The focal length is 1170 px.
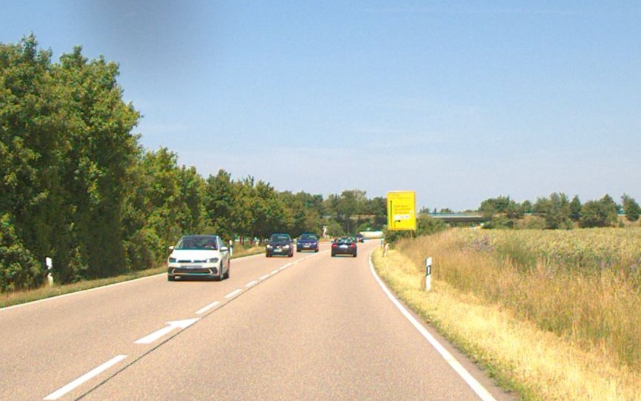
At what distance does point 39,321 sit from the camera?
2069 cm

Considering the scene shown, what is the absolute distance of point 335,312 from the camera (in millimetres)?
23419

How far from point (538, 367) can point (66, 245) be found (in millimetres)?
26157

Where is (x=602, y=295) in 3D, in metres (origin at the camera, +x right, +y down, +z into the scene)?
(4.48, 1.45, 18.53)

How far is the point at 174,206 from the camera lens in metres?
70.3

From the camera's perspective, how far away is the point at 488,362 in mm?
13940

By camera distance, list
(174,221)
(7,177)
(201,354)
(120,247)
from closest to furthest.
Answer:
(201,354) → (7,177) → (120,247) → (174,221)

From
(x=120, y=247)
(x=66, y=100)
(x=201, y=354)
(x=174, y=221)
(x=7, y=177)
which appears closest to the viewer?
(x=201, y=354)

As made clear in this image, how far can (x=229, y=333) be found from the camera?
18.3 metres

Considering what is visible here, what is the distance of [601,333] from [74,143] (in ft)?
76.0

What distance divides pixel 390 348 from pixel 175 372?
3825 millimetres

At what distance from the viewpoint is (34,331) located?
60.1 feet

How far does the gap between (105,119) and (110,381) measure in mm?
27209

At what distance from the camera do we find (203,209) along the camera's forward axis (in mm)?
72859

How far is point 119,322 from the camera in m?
20.4

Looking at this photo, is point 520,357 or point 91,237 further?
point 91,237

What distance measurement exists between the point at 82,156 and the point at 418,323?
20.1 m

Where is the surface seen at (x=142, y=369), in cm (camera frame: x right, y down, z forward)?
(-200, 182, 1327)

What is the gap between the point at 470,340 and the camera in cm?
1697

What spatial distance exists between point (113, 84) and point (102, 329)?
2405cm

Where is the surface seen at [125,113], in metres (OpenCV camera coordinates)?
(-6.93, -2.93, 42.04)

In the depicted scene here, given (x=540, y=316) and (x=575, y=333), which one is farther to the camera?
(x=540, y=316)

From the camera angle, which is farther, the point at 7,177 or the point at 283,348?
the point at 7,177
